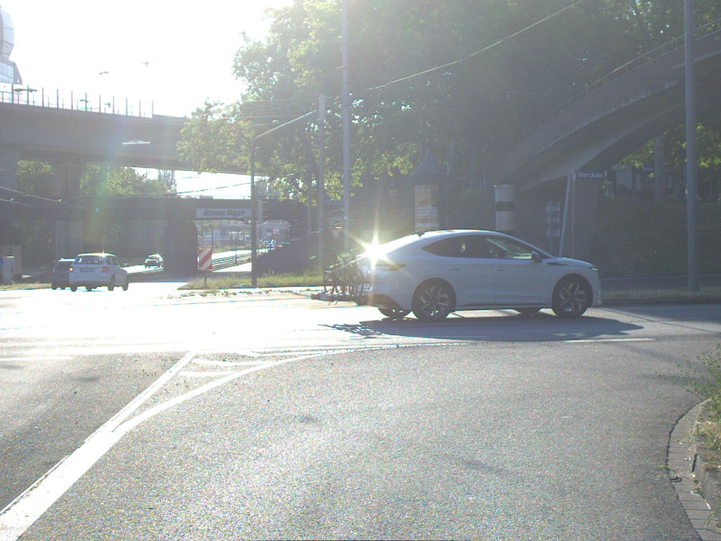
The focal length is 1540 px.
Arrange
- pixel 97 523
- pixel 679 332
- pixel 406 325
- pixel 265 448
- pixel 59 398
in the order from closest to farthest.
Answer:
pixel 97 523 → pixel 265 448 → pixel 59 398 → pixel 679 332 → pixel 406 325

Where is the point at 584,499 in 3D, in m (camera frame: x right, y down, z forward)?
(1.34, 1.36, 9.28)

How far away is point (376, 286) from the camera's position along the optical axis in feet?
87.3

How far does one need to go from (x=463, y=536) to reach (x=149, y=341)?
1490 centimetres

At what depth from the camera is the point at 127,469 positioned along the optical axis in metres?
10.2

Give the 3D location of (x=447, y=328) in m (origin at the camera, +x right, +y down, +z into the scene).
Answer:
(1.42, 0.94, 25.16)

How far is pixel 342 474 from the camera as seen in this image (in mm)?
10159

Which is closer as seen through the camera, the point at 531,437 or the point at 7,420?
the point at 531,437

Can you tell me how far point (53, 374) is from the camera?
1793 centimetres

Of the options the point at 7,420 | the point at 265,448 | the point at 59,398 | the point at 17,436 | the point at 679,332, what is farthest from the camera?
the point at 679,332

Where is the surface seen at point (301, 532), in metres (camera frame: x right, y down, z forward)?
(-0.31, 1.37, 8.14)

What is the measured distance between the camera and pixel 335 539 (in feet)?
25.8

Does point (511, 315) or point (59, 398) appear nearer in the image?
point (59, 398)

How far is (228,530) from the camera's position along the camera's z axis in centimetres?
810

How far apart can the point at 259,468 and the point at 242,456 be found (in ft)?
1.42

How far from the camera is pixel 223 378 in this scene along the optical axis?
16.8 metres

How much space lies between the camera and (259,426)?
1252cm

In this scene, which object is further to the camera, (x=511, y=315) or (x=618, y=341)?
(x=511, y=315)

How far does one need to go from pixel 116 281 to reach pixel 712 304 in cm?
3158

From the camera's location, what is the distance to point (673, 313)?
29454mm

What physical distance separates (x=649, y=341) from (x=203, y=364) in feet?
24.1

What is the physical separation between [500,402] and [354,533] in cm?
651

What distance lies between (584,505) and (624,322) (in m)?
18.3
